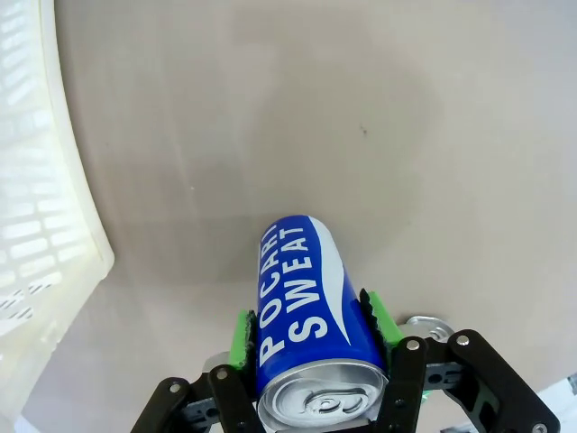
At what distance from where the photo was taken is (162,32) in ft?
0.55

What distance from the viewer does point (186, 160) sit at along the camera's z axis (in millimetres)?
202

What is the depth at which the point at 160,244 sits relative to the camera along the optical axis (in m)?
0.23

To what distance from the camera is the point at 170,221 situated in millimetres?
220

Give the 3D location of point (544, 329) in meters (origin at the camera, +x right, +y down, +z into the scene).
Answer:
(0.313, 0.132, 0.295)

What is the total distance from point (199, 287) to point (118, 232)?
0.08 metres

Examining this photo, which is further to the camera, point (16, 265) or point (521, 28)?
point (521, 28)

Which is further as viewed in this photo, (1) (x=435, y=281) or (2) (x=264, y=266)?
(1) (x=435, y=281)

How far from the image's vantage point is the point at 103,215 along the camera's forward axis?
21.6cm

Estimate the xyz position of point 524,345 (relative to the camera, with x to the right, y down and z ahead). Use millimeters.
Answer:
(286, 150, 302)

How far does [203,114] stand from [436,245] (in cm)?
19.4

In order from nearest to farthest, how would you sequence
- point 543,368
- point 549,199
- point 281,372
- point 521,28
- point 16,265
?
point 281,372 → point 16,265 → point 521,28 → point 549,199 → point 543,368

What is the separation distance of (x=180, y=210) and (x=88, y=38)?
0.14 m

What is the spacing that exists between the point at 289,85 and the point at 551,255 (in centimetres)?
29.1

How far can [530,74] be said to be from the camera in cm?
17.8

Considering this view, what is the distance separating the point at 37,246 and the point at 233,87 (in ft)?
0.49

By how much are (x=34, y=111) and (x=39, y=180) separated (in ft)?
0.14

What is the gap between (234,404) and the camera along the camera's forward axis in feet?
0.27

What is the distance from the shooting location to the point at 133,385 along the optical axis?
0.990 feet

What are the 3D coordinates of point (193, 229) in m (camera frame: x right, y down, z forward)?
(-0.067, 0.005, 0.223)

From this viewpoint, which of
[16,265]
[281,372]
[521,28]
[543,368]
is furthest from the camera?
[543,368]

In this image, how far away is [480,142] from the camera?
0.20 meters
